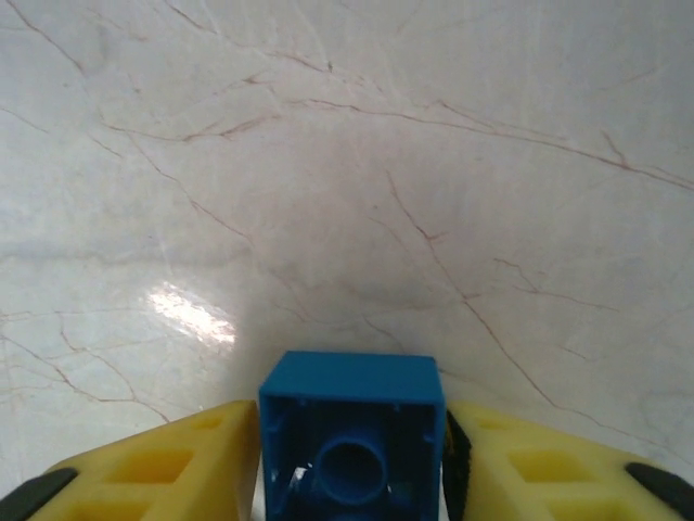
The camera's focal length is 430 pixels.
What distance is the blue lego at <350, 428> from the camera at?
Approx. 0.079 meters.

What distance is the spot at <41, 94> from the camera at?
Approx. 0.095 meters.

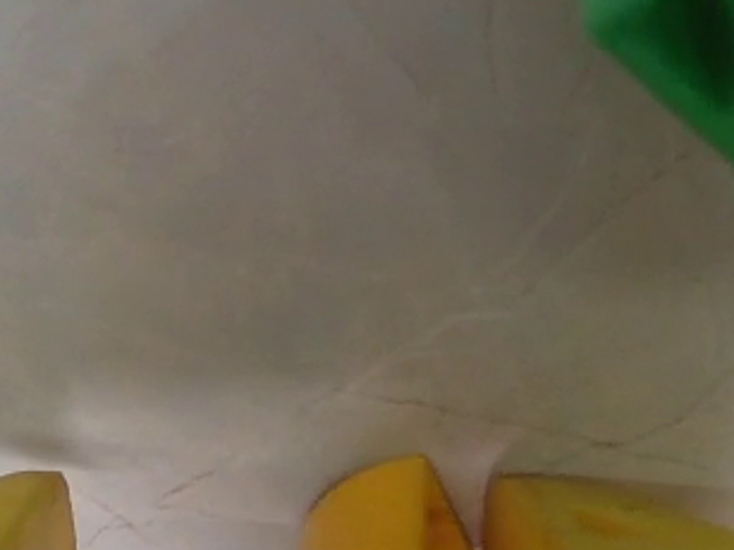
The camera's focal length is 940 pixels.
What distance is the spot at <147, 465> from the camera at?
Approx. 0.098 meters.

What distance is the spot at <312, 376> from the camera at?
Approx. 0.086 meters.

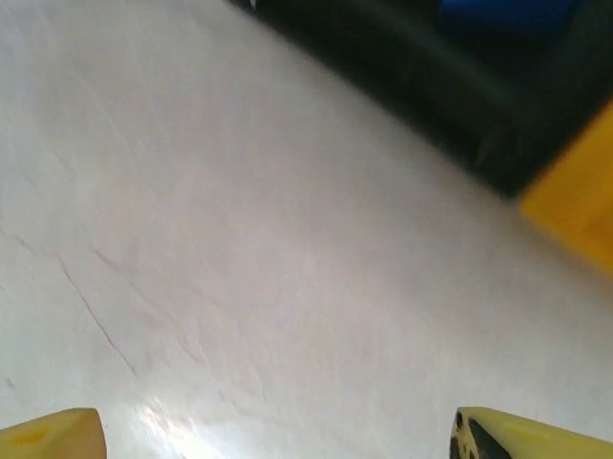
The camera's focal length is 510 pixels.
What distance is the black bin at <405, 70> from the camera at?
Approx. 0.147 meters.

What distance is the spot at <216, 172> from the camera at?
Approx. 0.201 meters.

